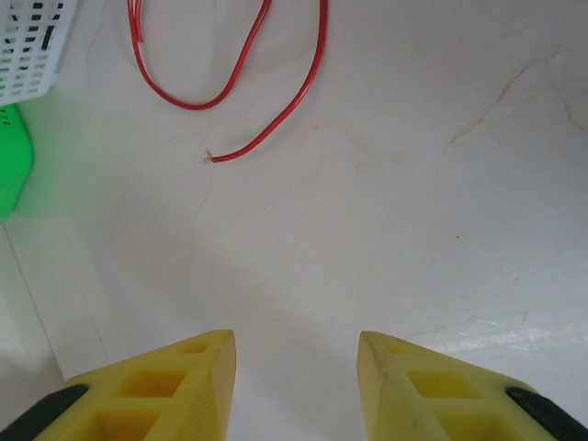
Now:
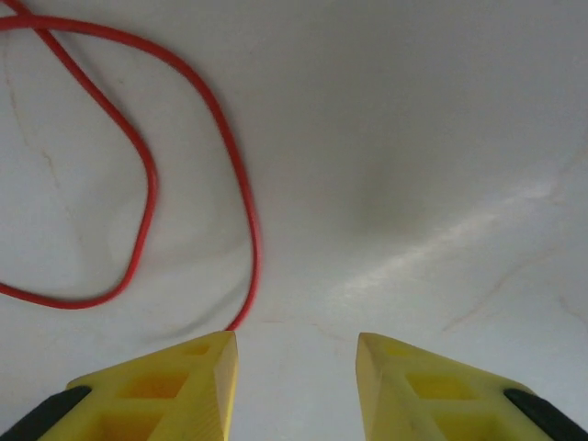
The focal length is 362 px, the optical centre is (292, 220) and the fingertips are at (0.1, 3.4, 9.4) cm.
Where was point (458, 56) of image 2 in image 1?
out of view
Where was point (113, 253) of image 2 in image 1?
[231, 60]
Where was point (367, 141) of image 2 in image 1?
out of view
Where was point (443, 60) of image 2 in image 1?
out of view
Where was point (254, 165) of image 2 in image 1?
out of view
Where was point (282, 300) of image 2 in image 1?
[328, 104]
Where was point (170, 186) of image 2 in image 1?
out of view
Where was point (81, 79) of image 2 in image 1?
out of view
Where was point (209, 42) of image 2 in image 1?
out of view
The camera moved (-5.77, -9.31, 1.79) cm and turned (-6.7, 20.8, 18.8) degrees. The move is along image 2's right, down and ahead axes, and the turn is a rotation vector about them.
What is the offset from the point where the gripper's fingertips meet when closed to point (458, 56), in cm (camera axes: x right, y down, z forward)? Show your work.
In image 1: out of view, so can't triangulate
Estimated depth ~ 8.6 cm
Right of the camera = (x - centre x) * depth / focal length = (458 - 292) * 8.6 / 362 = 3.9 cm
Down from the camera = (y - centre y) * depth / focal length = (56 - 220) * 8.6 / 362 = -3.9 cm
Offset = (right, down, depth) - fingertips = (3.9, -3.9, 8.6) - (0.1, 3.4, 9.4) = (3.8, -7.3, -0.8) cm
Is that point where the fingertips would close? no
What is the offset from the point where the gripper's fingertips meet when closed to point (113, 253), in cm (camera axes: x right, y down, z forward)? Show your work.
In image 1: (231, 60)
Lens distortion: small
With the camera's turn undone = (231, 60) rotated by (6.7, -20.8, -18.8) degrees = (-1, 33)
Shift in y = 33 - 253 = -220 px
Pixels from centre = 33 - 220 = -187 px
Depth = (focal length * move down - pixels from centre * move ahead) / shift = (362 * (-9.31) - (-187) * 1.79) / (-220) = (-3370.22 - (-334.73)) / (-220) = -3035.49 / (-220) = 13.8 cm
Right of the camera = (x - centre x) * depth / focal length = (113 - 292) * 13.8 / 362 = -6.8 cm
Down from the camera = (y - centre y) * depth / focal length = (253 - 220) * 13.8 / 362 = 1.3 cm
Offset = (right, down, depth) - fingertips = (-6.8, 1.3, 13.8) - (0.1, 3.4, 9.4) = (-6.9, -2.1, 4.4) cm
Is that point where the fingertips would close? no
